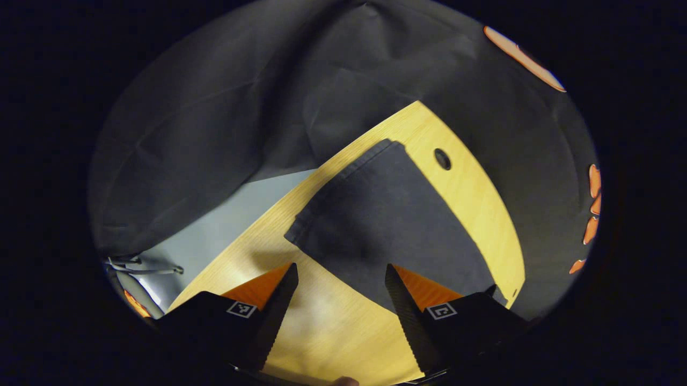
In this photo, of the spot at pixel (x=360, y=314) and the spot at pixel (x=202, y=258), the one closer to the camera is the spot at pixel (x=360, y=314).
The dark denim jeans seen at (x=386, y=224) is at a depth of 25.6 cm.
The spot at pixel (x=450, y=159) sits 33.6 cm from the camera.
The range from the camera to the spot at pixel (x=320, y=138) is 61.5 cm.
